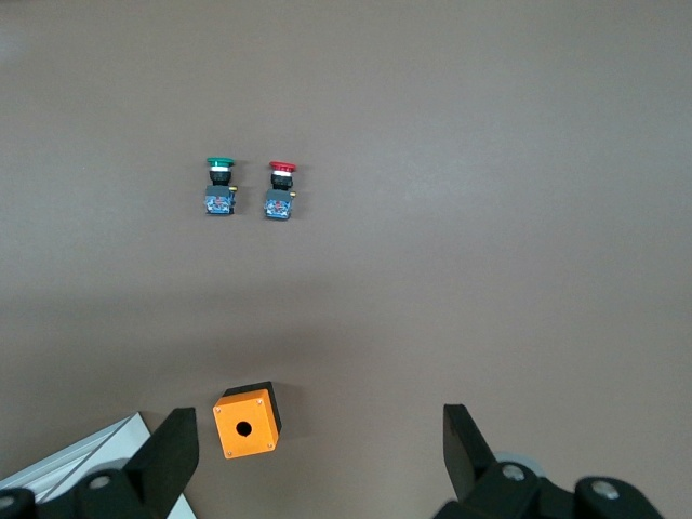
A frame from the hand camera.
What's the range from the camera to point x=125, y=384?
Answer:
64.0 centimetres.
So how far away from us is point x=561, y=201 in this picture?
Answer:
60.5 centimetres.
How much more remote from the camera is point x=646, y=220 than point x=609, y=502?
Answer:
51.4 centimetres.
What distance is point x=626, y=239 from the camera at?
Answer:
60.9 centimetres.
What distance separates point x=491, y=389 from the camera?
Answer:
63.5 centimetres.
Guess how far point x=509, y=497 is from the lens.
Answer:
9.5 centimetres.
